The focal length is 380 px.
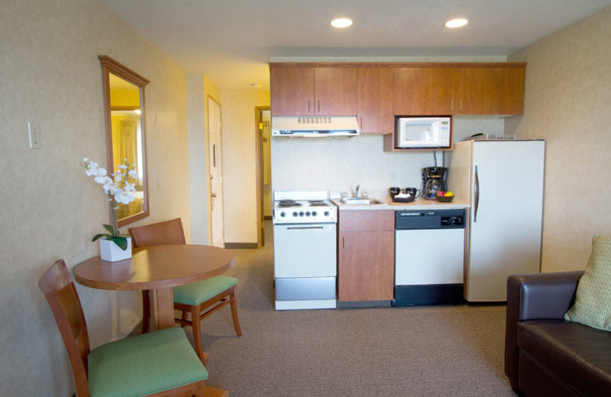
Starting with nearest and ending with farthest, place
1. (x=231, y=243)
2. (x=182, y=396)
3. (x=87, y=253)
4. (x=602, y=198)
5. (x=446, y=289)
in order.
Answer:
1. (x=182, y=396)
2. (x=87, y=253)
3. (x=602, y=198)
4. (x=446, y=289)
5. (x=231, y=243)

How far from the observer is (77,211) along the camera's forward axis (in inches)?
84.7

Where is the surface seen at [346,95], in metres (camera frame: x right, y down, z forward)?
(0.39, -0.97, 3.55)

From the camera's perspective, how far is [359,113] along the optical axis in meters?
3.57

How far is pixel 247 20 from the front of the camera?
2818 millimetres

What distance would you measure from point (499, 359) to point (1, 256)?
9.40 feet

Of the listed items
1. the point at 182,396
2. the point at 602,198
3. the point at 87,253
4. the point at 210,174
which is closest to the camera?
the point at 182,396

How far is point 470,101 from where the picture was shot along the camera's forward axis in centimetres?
360

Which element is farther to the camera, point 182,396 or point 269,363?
point 269,363

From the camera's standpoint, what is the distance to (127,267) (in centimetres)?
197

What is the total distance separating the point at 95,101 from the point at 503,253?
136 inches

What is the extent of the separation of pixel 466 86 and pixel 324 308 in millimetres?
2487

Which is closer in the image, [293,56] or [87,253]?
[87,253]

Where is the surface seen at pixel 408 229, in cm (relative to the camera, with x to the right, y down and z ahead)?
(92, 28, 335)

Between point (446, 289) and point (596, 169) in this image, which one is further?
point (446, 289)

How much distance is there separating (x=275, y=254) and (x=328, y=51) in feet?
6.62

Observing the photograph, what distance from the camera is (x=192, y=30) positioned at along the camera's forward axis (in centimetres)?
303

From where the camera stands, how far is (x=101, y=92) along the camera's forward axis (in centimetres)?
246

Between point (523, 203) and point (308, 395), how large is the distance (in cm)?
249

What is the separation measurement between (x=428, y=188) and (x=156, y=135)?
267cm

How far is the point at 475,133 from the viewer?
394 centimetres

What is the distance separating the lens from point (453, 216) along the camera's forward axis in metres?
3.37

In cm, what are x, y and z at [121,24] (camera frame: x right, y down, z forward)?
(-135, -128, 277)
